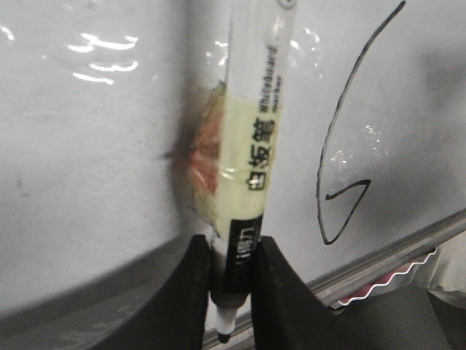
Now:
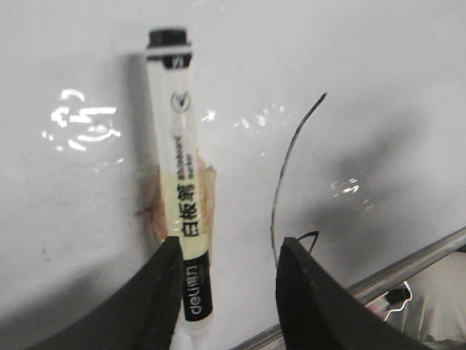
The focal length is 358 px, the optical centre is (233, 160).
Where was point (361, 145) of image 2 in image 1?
[435, 76]
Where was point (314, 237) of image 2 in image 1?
[364, 186]
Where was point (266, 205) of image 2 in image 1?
[315, 144]
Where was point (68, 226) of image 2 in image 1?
[56, 152]
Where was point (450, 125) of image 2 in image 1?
out of view
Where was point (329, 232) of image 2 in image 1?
[381, 182]
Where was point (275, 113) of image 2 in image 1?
[343, 18]
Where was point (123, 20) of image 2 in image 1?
out of view
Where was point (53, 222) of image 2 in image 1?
[33, 145]
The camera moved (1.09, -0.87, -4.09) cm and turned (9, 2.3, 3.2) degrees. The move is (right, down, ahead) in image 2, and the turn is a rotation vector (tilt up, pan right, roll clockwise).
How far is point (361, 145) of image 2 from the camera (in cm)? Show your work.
Same point in image 1: (435, 76)
Lens distortion: small
With the camera's turn undone = (435, 76) rotated by (-9, -2.3, -3.2) degrees = (408, 125)
Parallax in x = 408 − 361 = 47 px
Pixels from centre = 408 − 233 = 175 px
Depth = (focal length × move right − pixels from centre × move ahead) ÷ parallax = (358 × 1.09 − 175 × (-4.09)) ÷ 47 = (390.22 − (-715.75)) ÷ 47 = 1105.97 ÷ 47 = 23.5 cm
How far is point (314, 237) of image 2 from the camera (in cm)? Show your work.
Same point in image 1: (364, 186)
Lens distortion: small
With the camera's turn undone = (364, 186) rotated by (-9, -2.3, -3.2) degrees = (353, 236)
Parallax in x = 353 − 314 = 39 px
Pixels from centre = 353 − 233 = 120 px
Depth = (focal length × move right − pixels from centre × move ahead) ÷ parallax = (358 × 1.09 − 120 × (-4.09)) ÷ 39 = (390.22 − (-490.8)) ÷ 39 = 881.02 ÷ 39 = 22.6 cm
